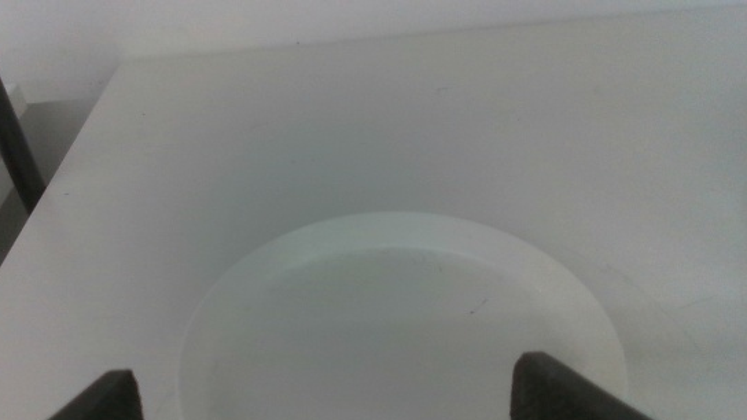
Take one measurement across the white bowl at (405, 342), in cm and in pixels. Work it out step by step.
Real span ~ 18.6 cm
Edge pixels: (183, 353), (621, 353)
Span in the image = 621 - 183 = 438 px
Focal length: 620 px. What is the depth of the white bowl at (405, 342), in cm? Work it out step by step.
Distance = focal length * real span / span in the image = 620 * 18.6 / 438 = 26.3 cm
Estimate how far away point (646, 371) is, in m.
0.264
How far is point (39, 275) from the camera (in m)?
0.363
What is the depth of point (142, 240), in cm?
38.0
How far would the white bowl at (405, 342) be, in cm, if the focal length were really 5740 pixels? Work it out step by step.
Distance = focal length * real span / span in the image = 5740 * 18.6 / 438 = 243.8 cm
